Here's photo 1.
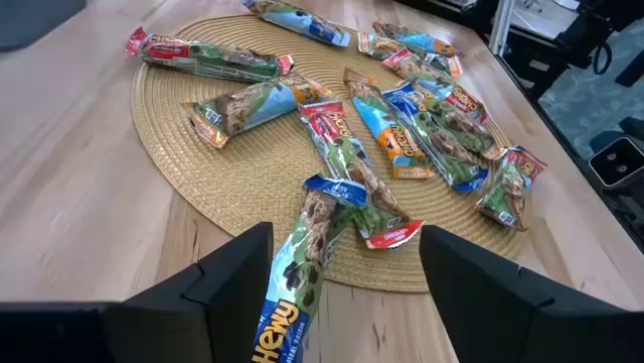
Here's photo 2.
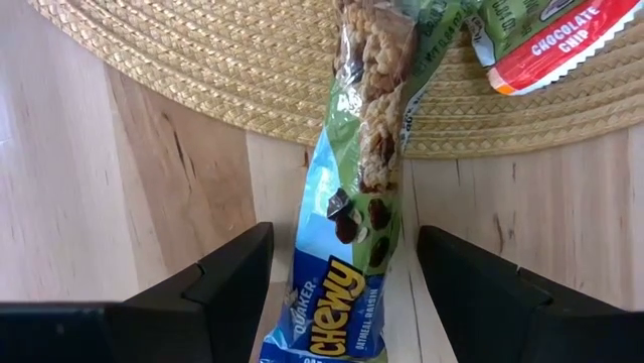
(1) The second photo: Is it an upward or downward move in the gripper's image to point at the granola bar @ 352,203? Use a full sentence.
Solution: In the wrist camera image, pointing straight at the granola bar @ 352,203 requires the gripper to move up.
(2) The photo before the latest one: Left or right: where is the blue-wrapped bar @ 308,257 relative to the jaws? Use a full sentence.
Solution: To reach the blue-wrapped bar @ 308,257, the hand has to go left.
